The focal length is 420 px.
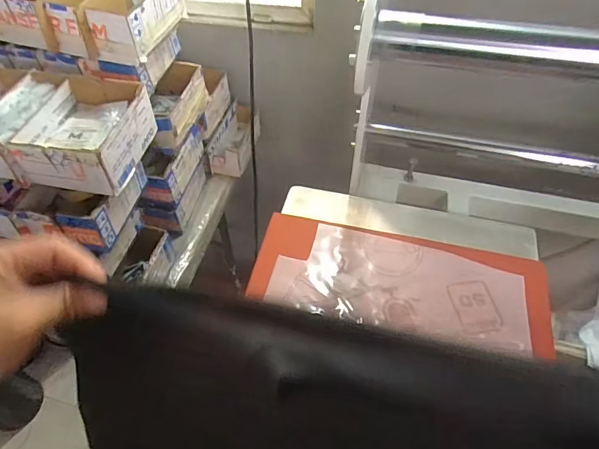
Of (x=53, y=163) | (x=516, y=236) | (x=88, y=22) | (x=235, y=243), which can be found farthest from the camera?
(x=235, y=243)

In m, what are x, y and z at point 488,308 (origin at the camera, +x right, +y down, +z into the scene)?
(0.255, 0.113, 0.588)

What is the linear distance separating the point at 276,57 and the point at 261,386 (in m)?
0.706

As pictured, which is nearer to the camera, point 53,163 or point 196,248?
point 53,163

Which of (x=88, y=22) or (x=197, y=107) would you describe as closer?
(x=88, y=22)

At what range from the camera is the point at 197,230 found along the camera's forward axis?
2.759 feet

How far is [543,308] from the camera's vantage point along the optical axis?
0.582 meters

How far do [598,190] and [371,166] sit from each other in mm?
547

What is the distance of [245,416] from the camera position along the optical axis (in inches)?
16.65

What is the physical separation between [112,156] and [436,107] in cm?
66.2

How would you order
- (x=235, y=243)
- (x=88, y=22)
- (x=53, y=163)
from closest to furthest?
(x=53, y=163) → (x=88, y=22) → (x=235, y=243)

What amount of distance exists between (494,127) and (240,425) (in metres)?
0.775

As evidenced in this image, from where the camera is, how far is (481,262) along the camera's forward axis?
0.634 m

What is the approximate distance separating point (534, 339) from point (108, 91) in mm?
705

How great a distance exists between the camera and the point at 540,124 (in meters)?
0.862

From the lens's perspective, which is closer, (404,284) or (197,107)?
(404,284)

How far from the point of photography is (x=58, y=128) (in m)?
0.602

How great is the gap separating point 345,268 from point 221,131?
0.468 m

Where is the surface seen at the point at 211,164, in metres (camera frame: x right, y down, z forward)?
(-0.190, -0.130, 0.898)

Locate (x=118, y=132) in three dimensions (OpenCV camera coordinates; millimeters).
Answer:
(-238, -120, 537)

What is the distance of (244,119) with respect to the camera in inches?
39.62

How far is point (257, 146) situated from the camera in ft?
3.292

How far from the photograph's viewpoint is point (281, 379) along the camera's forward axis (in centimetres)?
21.9
